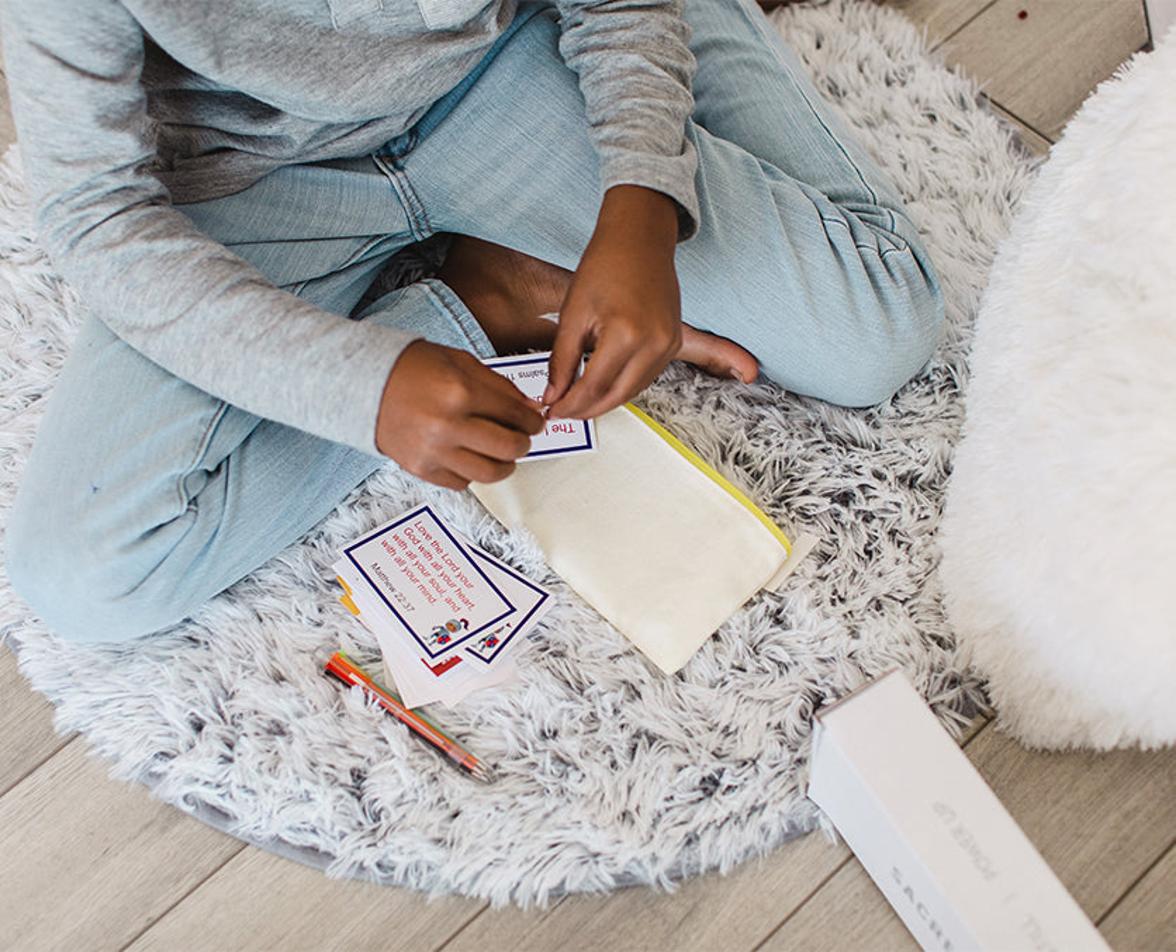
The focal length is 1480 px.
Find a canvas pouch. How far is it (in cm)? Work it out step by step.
Location: (646, 533)
Endpoints: (516, 468), (772, 587)
Apparent size = √((772 - 516)² + (587 - 468)²) = 282 px
Actual size ≈ 19.6 cm
Depth = focal length × actual size / apparent size = 1480 × 19.6 / 282 = 102.9 cm
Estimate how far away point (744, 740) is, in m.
0.979
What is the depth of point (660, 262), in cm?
89.0
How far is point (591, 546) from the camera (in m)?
1.027
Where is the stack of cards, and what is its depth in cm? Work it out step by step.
Location: (439, 608)
Endpoints: (360, 537), (512, 672)
Apparent size = √((512 - 360)² + (672 - 537)²) = 203 px
Actual size ≈ 13.8 cm
Depth = focal length × actual size / apparent size = 1480 × 13.8 / 203 = 100.6 cm
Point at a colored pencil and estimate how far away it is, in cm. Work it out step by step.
Location: (408, 717)
Endpoints: (331, 657), (491, 781)
Apparent size = √((491 - 331)² + (781 - 657)²) = 202 px
Actual size ≈ 13.4 cm
Depth = focal length × actual size / apparent size = 1480 × 13.4 / 202 = 98.2 cm
